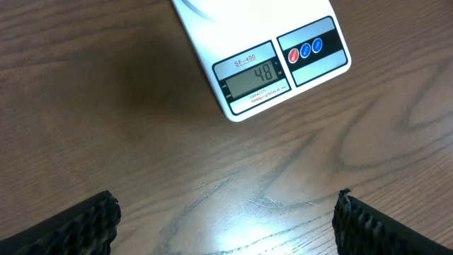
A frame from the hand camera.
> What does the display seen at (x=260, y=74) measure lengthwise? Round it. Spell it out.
Five centimetres
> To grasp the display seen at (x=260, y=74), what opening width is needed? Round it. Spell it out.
Two centimetres
